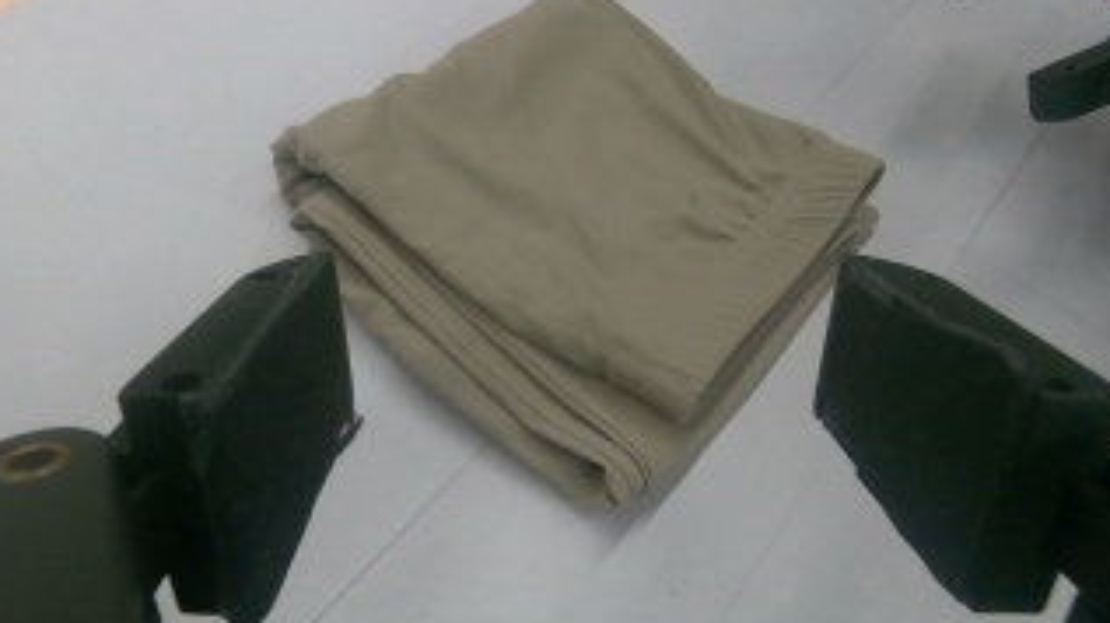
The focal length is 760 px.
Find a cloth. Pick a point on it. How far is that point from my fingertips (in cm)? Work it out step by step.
Where the fingertips would meet: pixel (566, 345), depth ≈ 10.8 cm
Cloth: pixel (586, 225), depth ≈ 28.1 cm
Forward = object depth - fingertip depth = 28.1 - 10.8 = 17.3 cm
Right of the fingertips ≈ 1.5 cm
Down from the fingertips ≈ -5.2 cm
Distance = √(forward² + right² + down²) = √(17.3² + 1.5² + (-5.2)²) = 18.1 cm
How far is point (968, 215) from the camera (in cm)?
33.3
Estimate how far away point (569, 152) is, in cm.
30.2
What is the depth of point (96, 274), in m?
0.271
